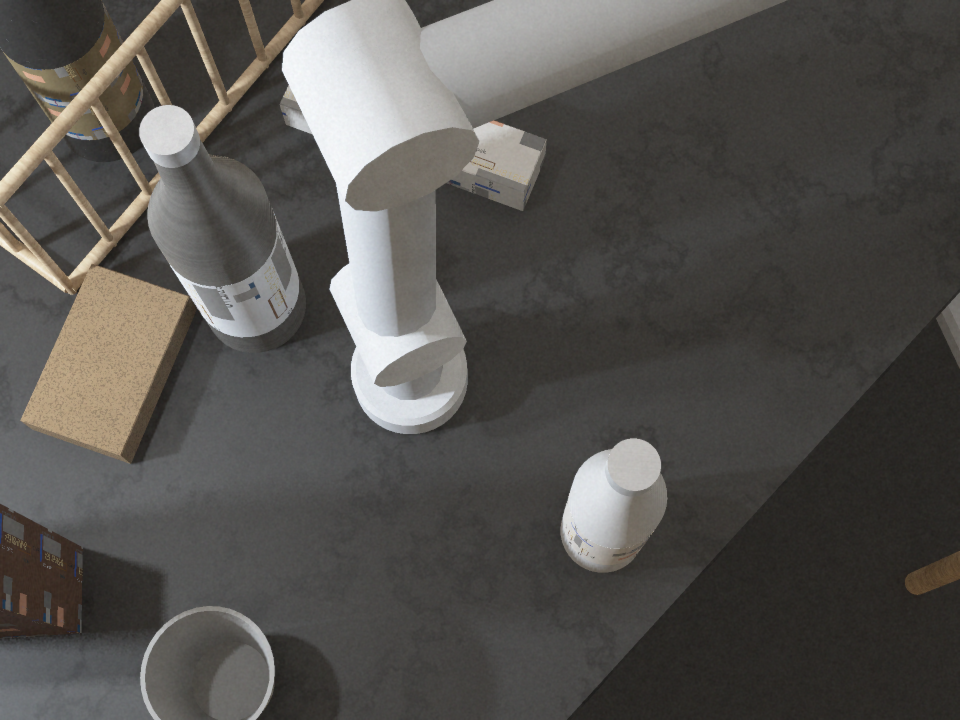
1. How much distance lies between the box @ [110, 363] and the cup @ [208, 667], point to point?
0.230 meters
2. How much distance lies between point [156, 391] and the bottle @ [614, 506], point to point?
0.378 meters
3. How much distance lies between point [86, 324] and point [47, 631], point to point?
0.222 meters
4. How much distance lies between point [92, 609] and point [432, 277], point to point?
0.387 meters
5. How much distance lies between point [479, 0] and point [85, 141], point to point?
0.332 meters
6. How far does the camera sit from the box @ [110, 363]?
1.001 meters
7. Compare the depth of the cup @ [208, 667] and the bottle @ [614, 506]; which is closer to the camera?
The bottle
